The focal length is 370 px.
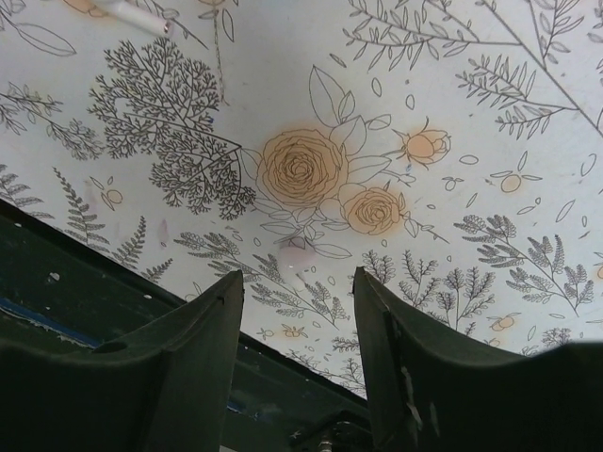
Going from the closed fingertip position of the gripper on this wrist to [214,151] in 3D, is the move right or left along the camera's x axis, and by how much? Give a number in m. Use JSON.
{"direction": "left", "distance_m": 0.037}

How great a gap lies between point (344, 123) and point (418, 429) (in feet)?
0.396

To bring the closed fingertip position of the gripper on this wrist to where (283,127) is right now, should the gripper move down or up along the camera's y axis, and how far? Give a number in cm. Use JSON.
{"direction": "up", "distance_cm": 6.3}

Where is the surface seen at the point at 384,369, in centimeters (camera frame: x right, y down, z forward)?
(2.1, 3.5, 9.2)

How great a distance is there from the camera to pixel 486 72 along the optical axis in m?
0.144

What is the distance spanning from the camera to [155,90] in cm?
14.9

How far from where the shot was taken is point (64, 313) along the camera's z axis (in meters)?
0.226

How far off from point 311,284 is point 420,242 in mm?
64

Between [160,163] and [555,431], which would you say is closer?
[555,431]

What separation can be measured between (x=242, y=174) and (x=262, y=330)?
107 mm

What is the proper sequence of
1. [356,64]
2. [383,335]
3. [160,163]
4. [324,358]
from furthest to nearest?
[324,358] > [160,163] > [356,64] > [383,335]

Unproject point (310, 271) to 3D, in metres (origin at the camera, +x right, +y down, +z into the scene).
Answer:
(0.005, 0.023, 0.203)

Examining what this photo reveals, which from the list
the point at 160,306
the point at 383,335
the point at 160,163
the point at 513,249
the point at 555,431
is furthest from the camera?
the point at 160,306

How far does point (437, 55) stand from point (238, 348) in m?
0.203

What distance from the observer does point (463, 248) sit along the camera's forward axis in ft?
0.635

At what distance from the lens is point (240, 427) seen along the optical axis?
0.299 m

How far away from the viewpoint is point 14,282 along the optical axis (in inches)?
8.30

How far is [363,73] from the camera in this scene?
14.5 cm

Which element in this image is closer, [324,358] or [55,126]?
[55,126]

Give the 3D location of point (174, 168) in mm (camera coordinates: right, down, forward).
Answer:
(-58, -28, 168)

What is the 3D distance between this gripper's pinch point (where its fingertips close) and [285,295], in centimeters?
6.7

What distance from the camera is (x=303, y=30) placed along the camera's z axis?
13.6 centimetres

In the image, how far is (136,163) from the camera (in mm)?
167

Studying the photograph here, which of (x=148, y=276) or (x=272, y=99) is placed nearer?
(x=272, y=99)

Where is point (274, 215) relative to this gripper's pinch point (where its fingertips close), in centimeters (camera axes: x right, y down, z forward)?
(-1.2, -2.6, 3.3)

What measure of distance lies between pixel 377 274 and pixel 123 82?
15.2 centimetres
